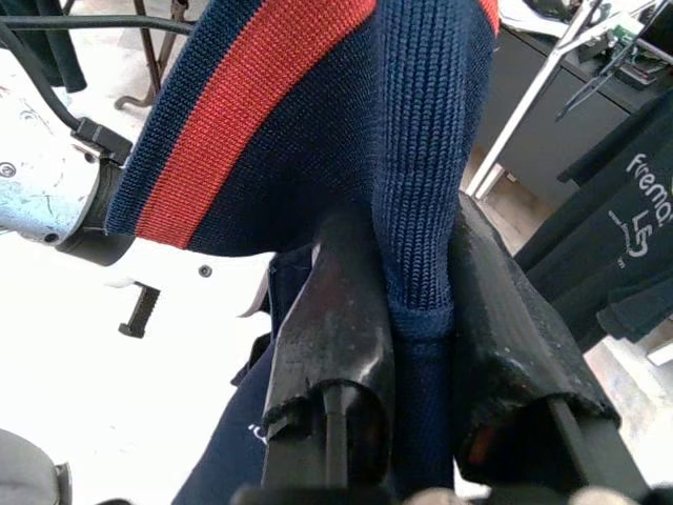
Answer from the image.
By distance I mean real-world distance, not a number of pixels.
Between the point at <64, 185> and the point at <233, 224>, the distance is 6 inches.
The point at <610, 293> has a depth from the camera of 26 inches.
The distance from the camera to the point at <640, 306> is 22 inches.
